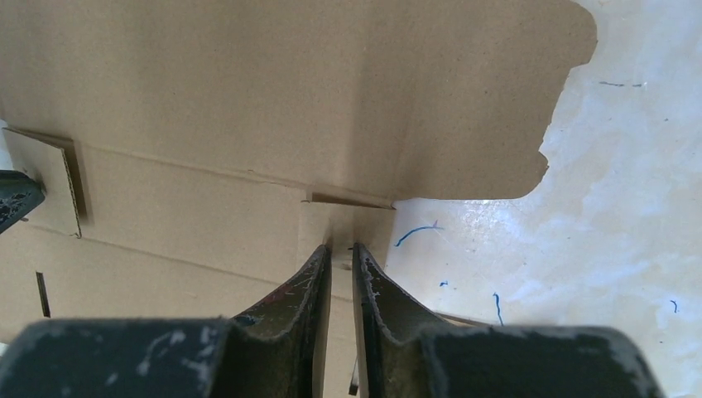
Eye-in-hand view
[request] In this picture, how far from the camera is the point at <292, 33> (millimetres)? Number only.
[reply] 121
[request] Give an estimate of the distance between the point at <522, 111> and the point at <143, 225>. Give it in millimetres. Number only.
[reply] 168
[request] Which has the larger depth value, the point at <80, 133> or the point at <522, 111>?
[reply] point at <80, 133>
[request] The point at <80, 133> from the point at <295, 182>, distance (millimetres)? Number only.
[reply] 95
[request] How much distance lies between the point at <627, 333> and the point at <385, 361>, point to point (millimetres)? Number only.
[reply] 156
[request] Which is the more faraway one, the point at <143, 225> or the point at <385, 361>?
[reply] point at <143, 225>
